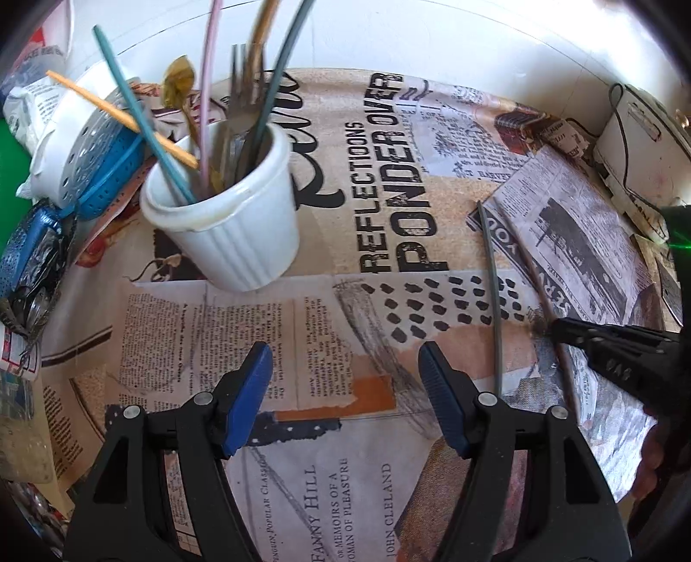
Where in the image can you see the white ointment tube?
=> not in frame
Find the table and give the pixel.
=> 328,432
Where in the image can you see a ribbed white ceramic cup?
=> 228,233
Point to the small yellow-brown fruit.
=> not visible
